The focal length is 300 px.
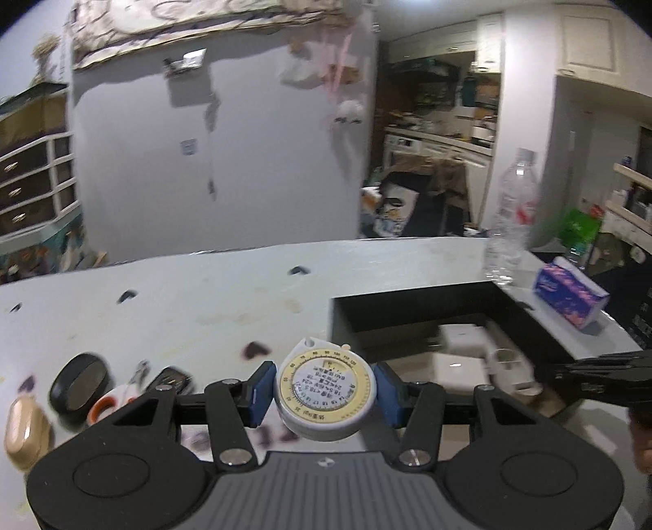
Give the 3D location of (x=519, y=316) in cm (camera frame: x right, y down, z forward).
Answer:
(20.1, 1.9, 26.9)

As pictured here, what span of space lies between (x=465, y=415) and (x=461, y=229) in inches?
53.99

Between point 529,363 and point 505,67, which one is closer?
point 529,363

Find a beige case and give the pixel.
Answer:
(26,432)

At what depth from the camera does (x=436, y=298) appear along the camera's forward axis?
0.968 ft

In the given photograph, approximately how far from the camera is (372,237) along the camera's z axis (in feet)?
4.291

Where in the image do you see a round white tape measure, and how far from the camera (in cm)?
(324, 397), 12.4 cm

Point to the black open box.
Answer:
(415, 303)

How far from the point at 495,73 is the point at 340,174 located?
1.436m

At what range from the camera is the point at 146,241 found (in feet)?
3.278

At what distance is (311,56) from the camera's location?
798mm

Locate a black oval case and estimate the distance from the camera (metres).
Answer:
(79, 387), 0.196 metres

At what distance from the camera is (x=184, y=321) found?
32.4 centimetres

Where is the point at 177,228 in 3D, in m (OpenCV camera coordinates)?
(-0.550, -0.256, 1.018)

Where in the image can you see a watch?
(169, 379)

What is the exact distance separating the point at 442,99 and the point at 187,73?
2.627 metres

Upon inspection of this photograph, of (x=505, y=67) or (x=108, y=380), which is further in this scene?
(x=505, y=67)

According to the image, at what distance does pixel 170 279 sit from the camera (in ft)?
1.308

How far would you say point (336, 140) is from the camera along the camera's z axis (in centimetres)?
100.9

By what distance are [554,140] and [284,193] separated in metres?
1.471

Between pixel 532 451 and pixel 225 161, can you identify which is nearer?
pixel 532 451

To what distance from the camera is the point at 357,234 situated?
125.7 cm
